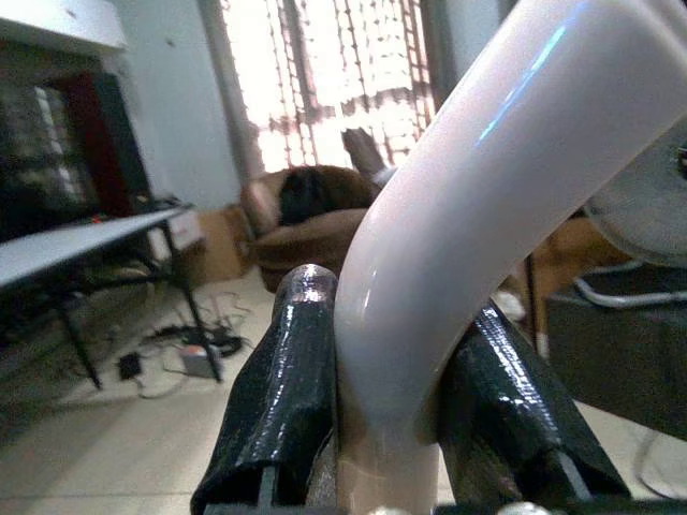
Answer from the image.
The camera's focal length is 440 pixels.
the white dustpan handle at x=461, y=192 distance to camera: 2.3 in
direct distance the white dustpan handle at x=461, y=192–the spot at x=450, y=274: 0.4 in
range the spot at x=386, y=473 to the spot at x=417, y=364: 1.0 in
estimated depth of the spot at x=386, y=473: 3.0 in
